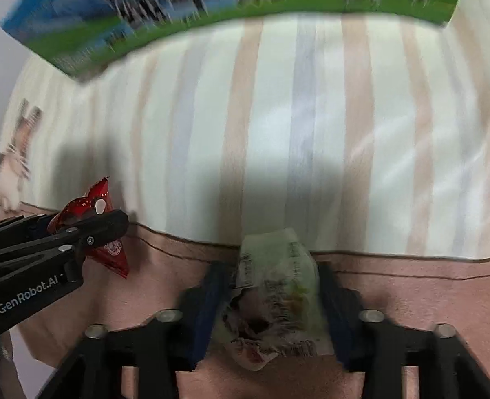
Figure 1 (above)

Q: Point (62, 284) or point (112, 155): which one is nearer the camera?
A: point (62, 284)
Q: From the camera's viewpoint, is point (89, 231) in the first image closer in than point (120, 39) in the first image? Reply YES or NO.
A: YES
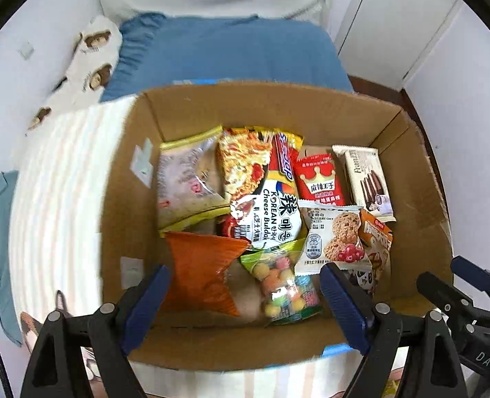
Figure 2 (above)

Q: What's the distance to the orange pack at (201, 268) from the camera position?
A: about 183 mm
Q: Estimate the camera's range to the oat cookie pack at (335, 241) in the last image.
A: about 195 mm
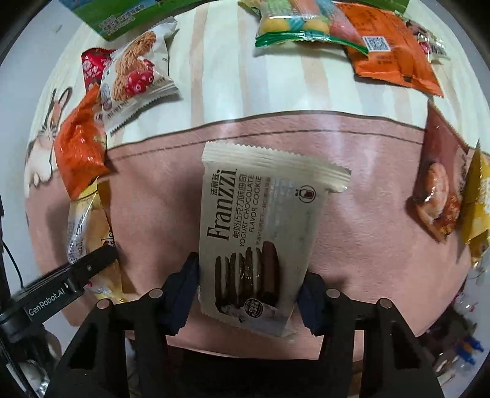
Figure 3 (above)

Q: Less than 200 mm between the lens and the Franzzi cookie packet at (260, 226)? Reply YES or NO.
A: YES
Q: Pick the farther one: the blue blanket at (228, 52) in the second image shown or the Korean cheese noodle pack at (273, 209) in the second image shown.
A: the blue blanket
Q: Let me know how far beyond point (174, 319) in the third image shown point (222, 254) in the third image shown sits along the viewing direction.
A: about 27 mm
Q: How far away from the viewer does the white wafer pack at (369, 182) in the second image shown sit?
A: about 245 mm
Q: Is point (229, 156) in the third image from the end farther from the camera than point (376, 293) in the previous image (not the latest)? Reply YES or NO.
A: NO
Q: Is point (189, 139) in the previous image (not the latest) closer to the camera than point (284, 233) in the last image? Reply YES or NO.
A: NO
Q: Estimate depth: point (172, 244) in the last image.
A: about 119 mm
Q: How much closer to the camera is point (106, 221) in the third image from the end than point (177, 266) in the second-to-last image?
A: 46 mm
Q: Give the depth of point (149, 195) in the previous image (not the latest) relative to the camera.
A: about 222 mm
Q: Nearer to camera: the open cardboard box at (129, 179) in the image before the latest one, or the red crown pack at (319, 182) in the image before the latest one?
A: the open cardboard box
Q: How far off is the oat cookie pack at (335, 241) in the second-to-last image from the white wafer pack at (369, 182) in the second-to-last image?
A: about 111 mm
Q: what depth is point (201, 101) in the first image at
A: about 144 mm
